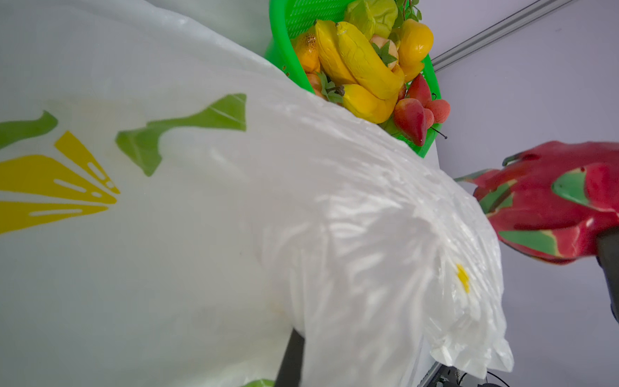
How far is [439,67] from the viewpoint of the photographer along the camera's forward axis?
0.745 meters

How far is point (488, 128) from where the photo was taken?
665 mm

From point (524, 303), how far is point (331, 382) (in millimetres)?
829

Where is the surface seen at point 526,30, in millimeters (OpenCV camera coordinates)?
(548, -385, 595)

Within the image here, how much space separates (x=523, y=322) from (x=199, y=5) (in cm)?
94.4

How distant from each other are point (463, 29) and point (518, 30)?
0.131 m

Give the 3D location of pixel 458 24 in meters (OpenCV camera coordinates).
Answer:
(0.380, -0.404, 0.604)

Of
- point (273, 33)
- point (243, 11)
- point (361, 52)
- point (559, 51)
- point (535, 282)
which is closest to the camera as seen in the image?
point (273, 33)

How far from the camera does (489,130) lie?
0.664 meters

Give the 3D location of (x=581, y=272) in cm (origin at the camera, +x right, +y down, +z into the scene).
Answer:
(63.4, 17.3, 54.7)

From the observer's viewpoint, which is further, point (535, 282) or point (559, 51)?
point (535, 282)

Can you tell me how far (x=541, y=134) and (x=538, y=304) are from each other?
40.5cm

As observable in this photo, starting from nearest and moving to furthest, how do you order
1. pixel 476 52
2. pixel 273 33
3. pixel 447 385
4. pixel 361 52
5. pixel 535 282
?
1. pixel 273 33
2. pixel 361 52
3. pixel 447 385
4. pixel 535 282
5. pixel 476 52

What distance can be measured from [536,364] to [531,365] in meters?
0.012

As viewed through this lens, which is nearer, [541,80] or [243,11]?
[243,11]

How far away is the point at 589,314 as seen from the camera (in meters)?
0.542

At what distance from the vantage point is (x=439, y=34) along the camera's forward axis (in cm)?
63.1

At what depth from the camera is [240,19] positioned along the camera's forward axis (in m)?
0.312

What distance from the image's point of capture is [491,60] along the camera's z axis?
2.138 ft

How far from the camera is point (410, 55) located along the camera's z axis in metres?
0.406

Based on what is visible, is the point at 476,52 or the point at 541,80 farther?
the point at 476,52

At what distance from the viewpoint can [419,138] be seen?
1.232 feet
